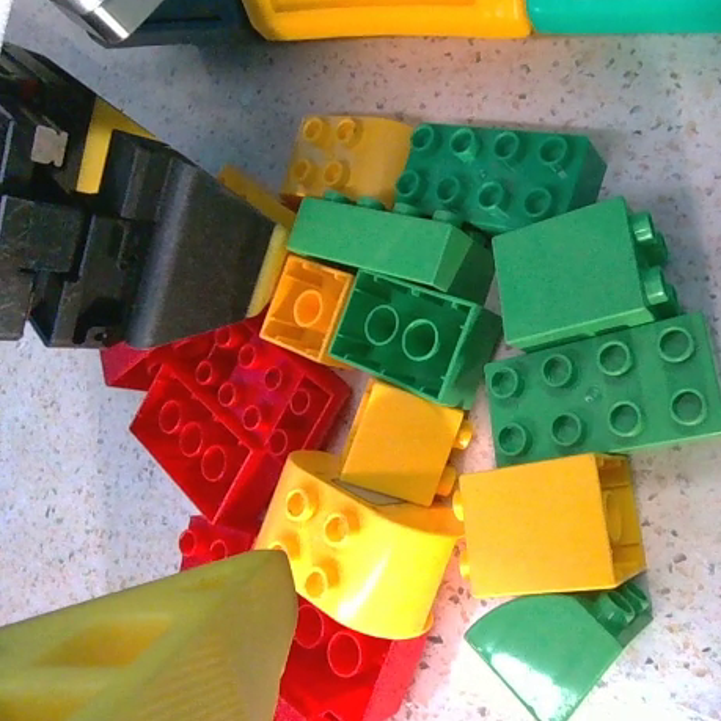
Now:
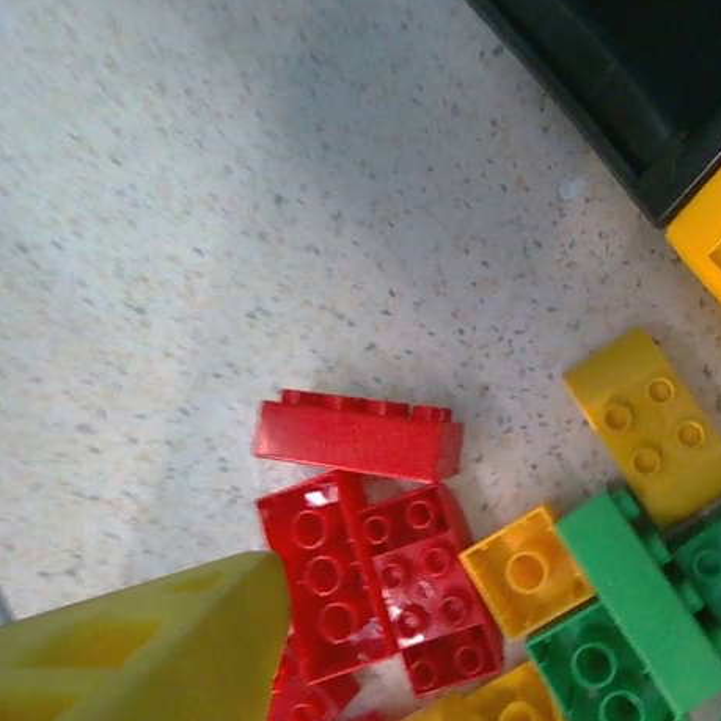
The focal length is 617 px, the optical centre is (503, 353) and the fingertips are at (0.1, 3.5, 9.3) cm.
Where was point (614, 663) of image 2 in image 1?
[395, 311]
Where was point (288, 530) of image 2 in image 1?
[159, 431]
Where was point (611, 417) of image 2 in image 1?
[298, 173]
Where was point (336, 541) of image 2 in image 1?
[190, 409]
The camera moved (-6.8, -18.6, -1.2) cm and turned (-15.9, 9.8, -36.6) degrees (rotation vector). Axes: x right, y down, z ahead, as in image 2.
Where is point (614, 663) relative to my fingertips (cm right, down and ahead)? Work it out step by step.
Match in image 1: (395, 311)
Lens distortion: small
Without the rotation = (395, 311) rotated by (15.9, -9.8, 36.6) degrees = (386, 37)
Parallax in y = 37 − 663 = -626 px
Pixels from centre = 37 − 353 = -316 px
Depth = (focal length × move down − pixels from centre × move ahead) / parallax = (617 × (-18.6) − (-316) × (-1.2)) / (-626) = (-11476.2 − 379.2) / (-626) = -11855.4 / (-626) = 18.9 cm
Right of the camera = (x − centre x) × depth / focal length = (614 − 503) × 18.9 / 617 = 3.4 cm
Down from the camera = (y − centre y) × depth / focal length = (663 − 353) × 18.9 / 617 = 9.5 cm
Offset = (right, down, depth) − fingertips = (3.4, 9.5, 18.9) − (0.1, 3.5, 9.3) = (3.3, 6.0, 9.6) cm
Is that point where the fingertips would close? no
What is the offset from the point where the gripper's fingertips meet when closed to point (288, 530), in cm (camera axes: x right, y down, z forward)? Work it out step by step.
Match in image 1: (159, 431)
Lens distortion: small
Without the rotation = (159, 431) rotated by (15.9, -9.8, 36.6) degrees = (70, -31)
Parallax in y = -31 − 530 = -561 px
Pixels from centre = -31 − 353 = -384 px
Depth = (focal length × move down − pixels from centre × move ahead) / parallax = (617 × (-18.6) − (-384) × (-1.2)) / (-561) = (-11476.2 − 460.8) / (-561) = -11937 / (-561) = 21.3 cm
Right of the camera = (x − centre x) × depth / focal length = (288 − 503) × 21.3 / 617 = -7.4 cm
Down from the camera = (y − centre y) × depth / focal length = (530 − 353) × 21.3 / 617 = 6.1 cm
Offset = (right, down, depth) − fingertips = (-7.4, 6.1, 21.3) − (0.1, 3.5, 9.3) = (-7.5, 2.6, 12.0) cm
Is that point where the fingertips would close? no
